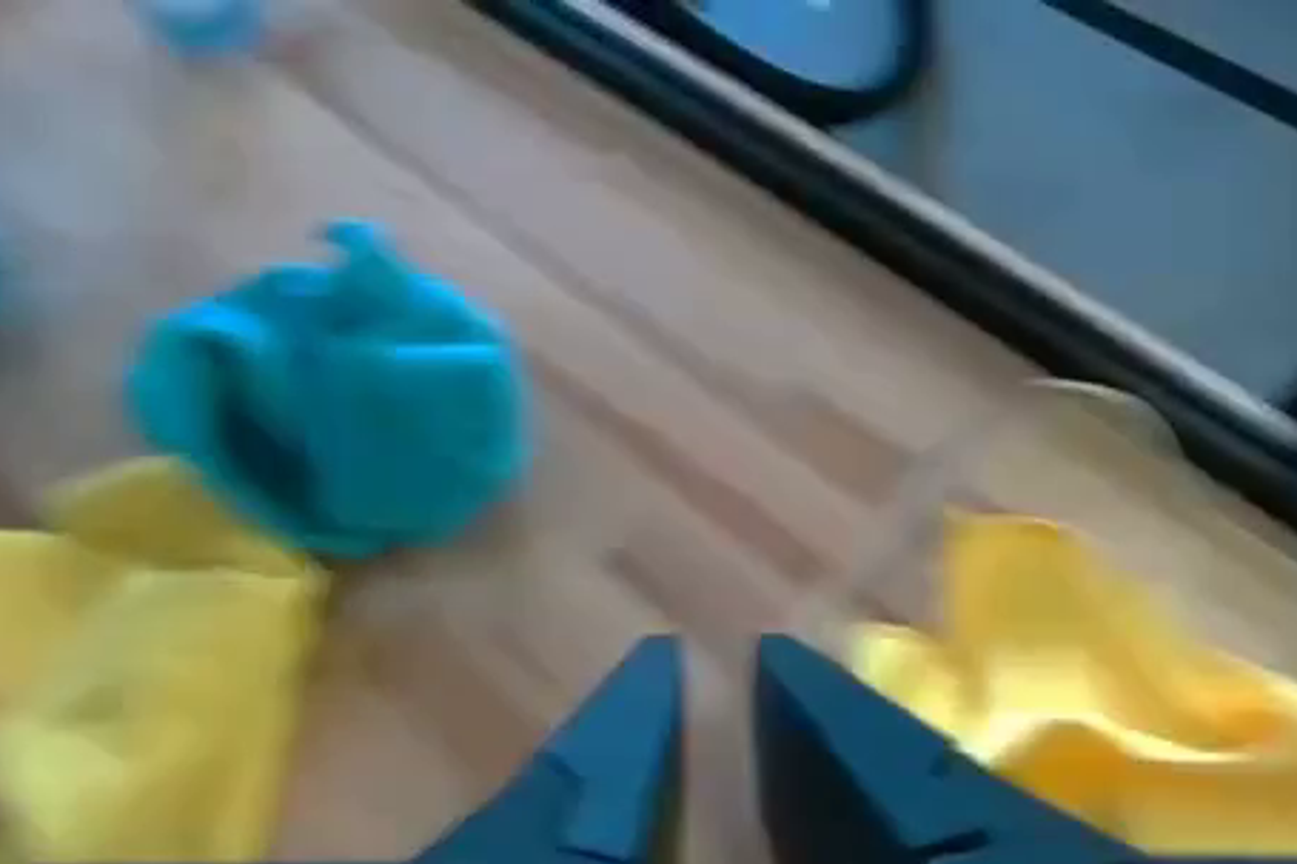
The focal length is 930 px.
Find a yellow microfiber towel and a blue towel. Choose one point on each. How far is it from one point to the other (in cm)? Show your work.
Yellow microfiber towel: pixel (64, 674), depth ≈ 31.9 cm
Blue towel: pixel (329, 386), depth ≈ 32.7 cm
Difference in the image plane ≈ 13.5 cm
Depth difference = 32.7 - 31.9 = 0.8 cm
Straight-line distance = √(difference in the image plane² + depth difference²) = √(13.5² + 0.8²) = 13.5 cm
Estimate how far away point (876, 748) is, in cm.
7.5
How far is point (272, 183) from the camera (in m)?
0.447
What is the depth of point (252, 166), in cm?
45.2
